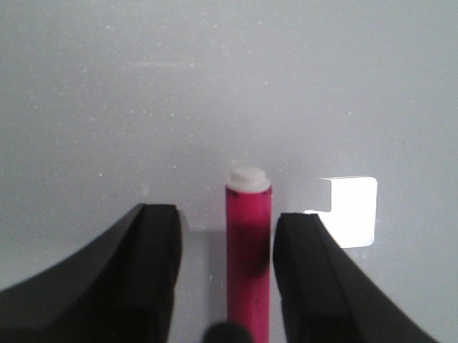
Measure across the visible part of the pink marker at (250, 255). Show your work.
Actual size ≈ 1.4 cm
Edge pixels: (227, 255), (269, 255)
Size in the image = 269 − 227 = 42 px
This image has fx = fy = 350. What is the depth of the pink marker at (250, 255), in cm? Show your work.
Depth = focal length × actual size / size in the image = 350 × 1.4 / 42 = 11.7 cm
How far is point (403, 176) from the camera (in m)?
0.127
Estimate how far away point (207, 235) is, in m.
0.123
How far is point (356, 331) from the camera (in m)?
0.069
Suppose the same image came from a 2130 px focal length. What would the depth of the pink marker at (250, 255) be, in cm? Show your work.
Depth = focal length × actual size / size in the image = 2130 × 1.4 / 42 = 71.0 cm
